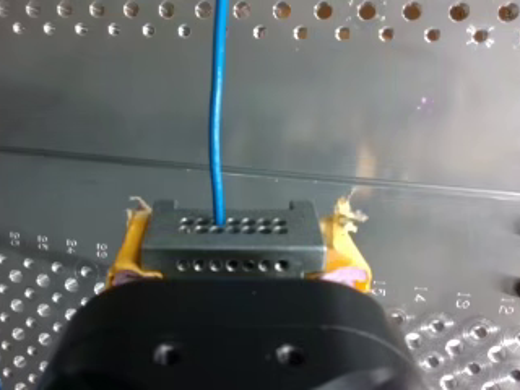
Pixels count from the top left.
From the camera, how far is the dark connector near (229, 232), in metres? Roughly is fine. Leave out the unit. 0.11
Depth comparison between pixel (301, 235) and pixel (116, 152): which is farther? pixel (116, 152)
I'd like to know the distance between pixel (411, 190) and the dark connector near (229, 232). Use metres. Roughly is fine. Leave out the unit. 0.15
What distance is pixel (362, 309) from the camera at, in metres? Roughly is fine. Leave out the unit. 0.09
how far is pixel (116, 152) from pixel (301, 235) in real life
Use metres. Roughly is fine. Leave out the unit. 0.19
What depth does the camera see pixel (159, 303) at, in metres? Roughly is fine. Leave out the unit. 0.08
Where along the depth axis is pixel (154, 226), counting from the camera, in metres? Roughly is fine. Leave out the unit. 0.12
